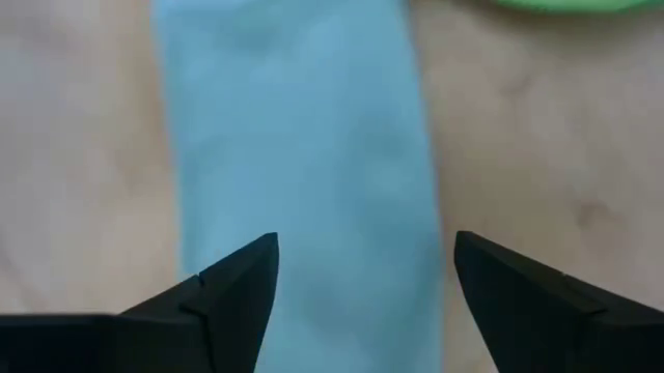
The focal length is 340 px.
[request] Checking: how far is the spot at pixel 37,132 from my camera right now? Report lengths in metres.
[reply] 0.197 metres
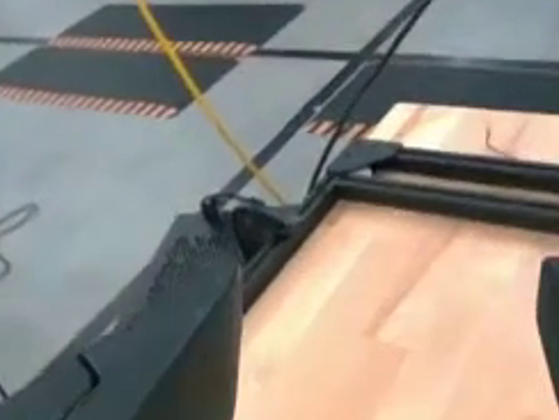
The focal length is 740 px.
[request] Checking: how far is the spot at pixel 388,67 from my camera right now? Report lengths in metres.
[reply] 2.841 metres
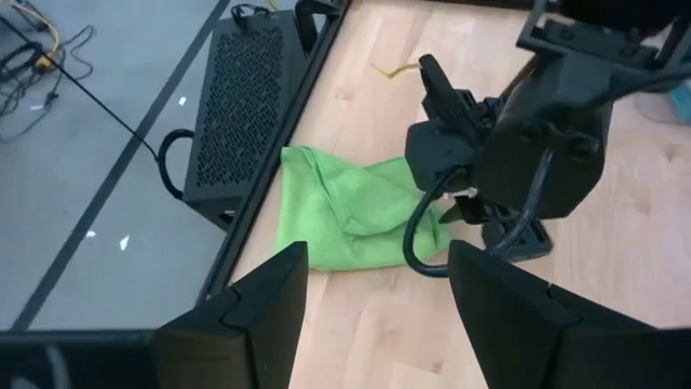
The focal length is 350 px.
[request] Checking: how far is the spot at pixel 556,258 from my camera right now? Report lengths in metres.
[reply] 0.379 metres
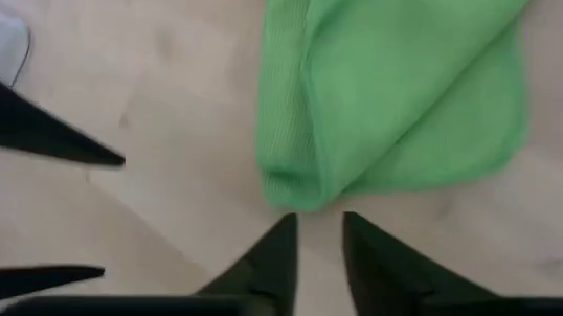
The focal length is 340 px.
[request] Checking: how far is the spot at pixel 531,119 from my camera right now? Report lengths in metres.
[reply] 0.155 metres
